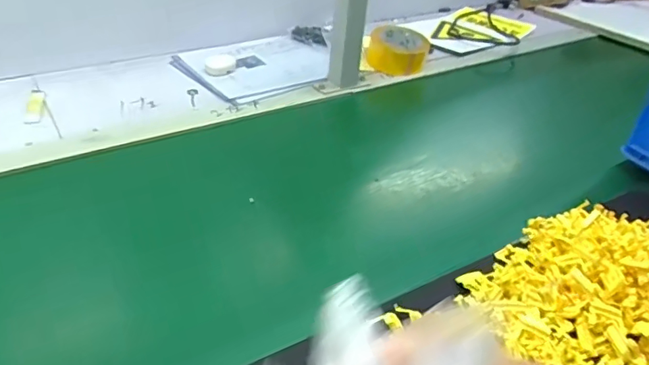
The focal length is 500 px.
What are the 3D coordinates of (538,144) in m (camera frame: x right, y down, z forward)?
(0.668, -0.118, 1.573)

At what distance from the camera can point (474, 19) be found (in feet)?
3.838

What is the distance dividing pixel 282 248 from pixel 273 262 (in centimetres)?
3.7

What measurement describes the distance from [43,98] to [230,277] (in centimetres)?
48.4

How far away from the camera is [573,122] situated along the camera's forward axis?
1.391m

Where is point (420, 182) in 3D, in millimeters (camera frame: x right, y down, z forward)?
(121, 0, 638)

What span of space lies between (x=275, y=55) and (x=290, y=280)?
1.517ft

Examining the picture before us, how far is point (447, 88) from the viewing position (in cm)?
121.4

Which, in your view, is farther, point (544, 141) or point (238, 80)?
point (544, 141)

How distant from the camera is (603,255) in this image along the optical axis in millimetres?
453

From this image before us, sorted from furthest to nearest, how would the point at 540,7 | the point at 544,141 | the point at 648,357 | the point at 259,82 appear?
the point at 544,141 > the point at 540,7 > the point at 259,82 > the point at 648,357

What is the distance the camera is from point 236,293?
1.050 m

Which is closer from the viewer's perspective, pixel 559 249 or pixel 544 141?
pixel 559 249

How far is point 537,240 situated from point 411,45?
532 millimetres

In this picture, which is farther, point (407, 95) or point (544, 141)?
point (544, 141)

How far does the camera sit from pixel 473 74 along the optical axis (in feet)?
3.805

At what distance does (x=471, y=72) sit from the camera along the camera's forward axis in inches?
45.52

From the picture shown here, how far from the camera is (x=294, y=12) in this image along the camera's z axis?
100.6 cm

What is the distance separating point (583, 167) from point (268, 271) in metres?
1.007

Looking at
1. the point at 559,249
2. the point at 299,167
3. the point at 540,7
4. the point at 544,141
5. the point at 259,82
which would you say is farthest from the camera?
the point at 544,141

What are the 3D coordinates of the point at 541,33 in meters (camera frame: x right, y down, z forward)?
(0.536, -0.367, 1.247)

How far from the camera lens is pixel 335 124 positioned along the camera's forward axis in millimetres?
899

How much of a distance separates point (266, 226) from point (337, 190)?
162 millimetres
